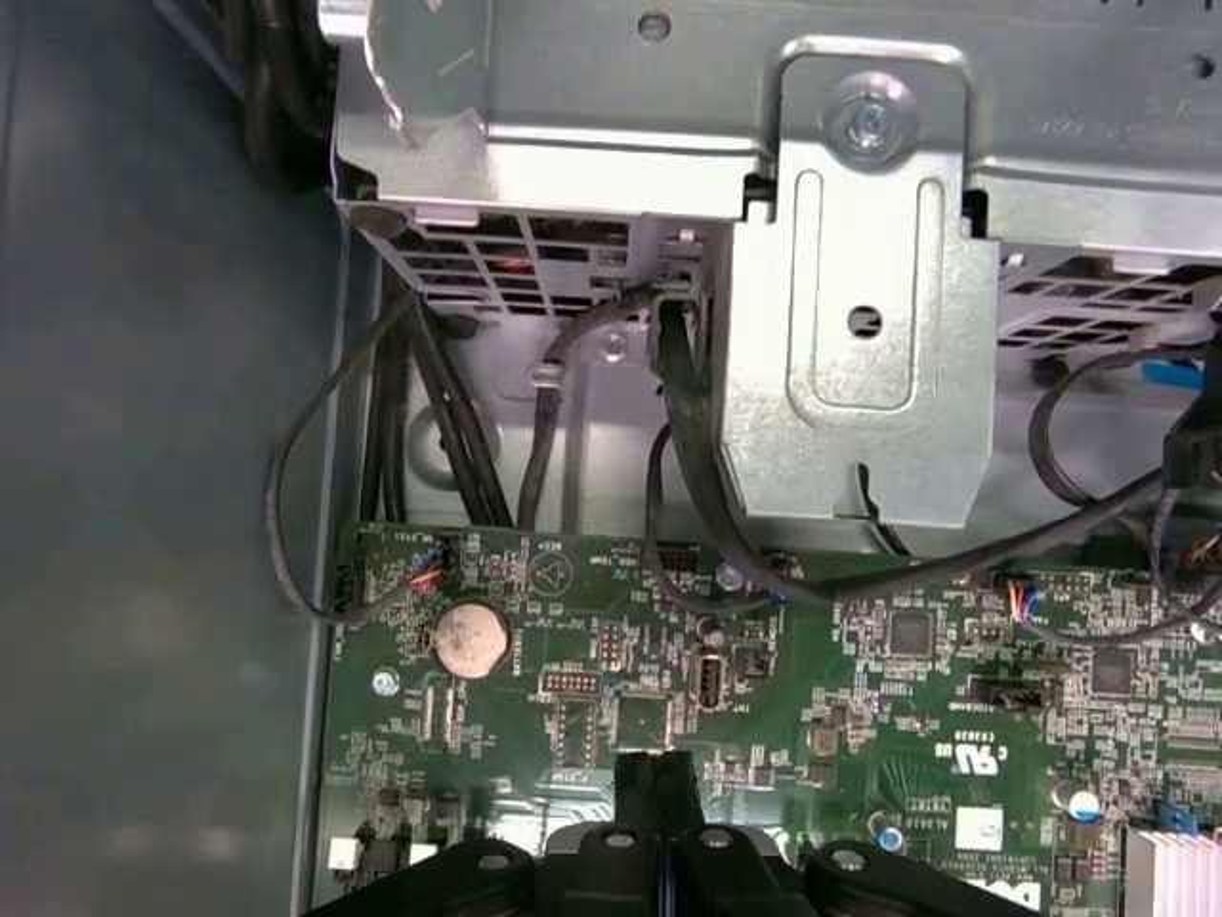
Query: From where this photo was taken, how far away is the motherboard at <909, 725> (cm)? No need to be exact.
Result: Roughly 21 centimeters.
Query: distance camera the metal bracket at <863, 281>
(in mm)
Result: It's about 134 millimeters away.
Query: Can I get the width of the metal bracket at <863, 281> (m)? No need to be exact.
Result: 0.05 meters wide.
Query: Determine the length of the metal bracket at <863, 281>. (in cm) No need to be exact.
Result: I make the metal bracket at <863, 281> about 8 centimeters.
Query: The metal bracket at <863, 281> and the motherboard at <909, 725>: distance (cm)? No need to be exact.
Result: Estimated: 14 centimeters.
